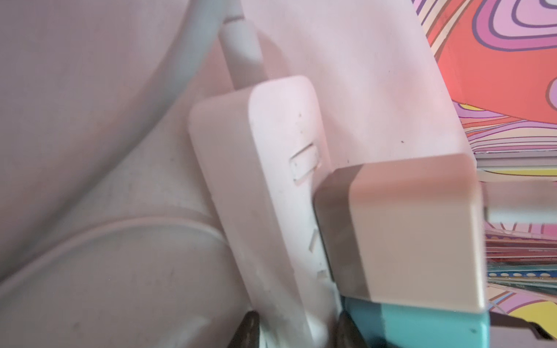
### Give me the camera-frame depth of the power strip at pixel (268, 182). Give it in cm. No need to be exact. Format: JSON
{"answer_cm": 7}

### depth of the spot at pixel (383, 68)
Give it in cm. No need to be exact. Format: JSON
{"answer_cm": 19}

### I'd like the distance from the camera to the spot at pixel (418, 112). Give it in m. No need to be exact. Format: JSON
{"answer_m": 0.25}

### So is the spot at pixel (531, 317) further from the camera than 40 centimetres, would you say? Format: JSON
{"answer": true}

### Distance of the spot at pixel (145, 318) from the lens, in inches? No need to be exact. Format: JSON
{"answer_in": 3}

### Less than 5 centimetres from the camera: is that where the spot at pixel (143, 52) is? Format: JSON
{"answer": false}

